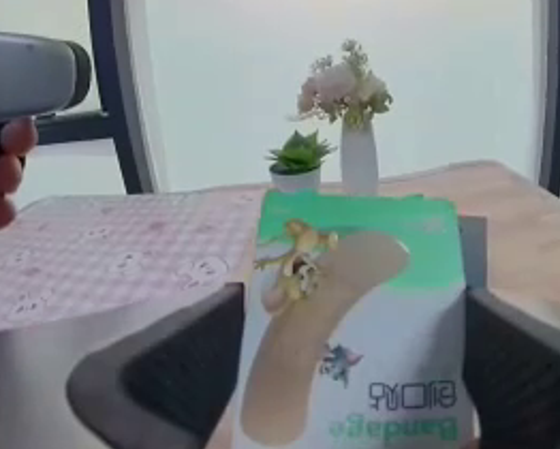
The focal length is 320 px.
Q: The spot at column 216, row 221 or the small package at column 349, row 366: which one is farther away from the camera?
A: spot at column 216, row 221
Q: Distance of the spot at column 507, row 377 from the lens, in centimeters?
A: 6.7
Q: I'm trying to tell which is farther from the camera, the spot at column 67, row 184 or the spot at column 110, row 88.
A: spot at column 67, row 184
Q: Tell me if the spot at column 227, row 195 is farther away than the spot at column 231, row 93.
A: No.
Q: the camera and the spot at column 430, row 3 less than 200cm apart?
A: Yes.
